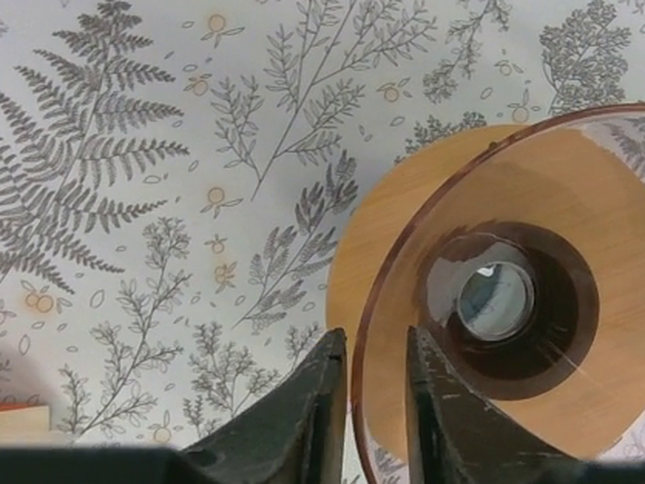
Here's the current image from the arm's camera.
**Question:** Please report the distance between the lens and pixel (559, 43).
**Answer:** Depth: 12.8 in.

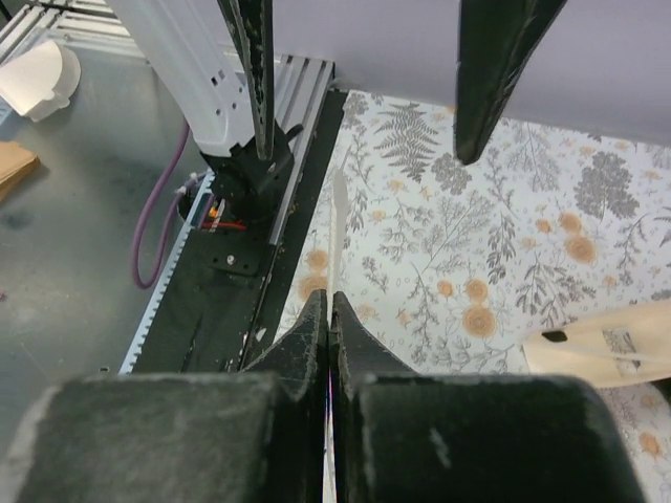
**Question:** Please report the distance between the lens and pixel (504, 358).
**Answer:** Depth: 18.6 in.

